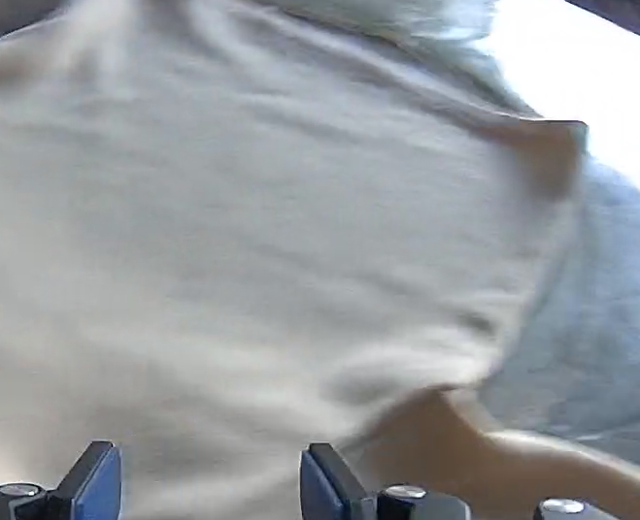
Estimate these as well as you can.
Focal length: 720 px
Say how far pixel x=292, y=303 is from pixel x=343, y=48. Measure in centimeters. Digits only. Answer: 19.1
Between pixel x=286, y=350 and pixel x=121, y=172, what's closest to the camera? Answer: pixel x=286, y=350
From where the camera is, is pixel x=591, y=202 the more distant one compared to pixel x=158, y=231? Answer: yes
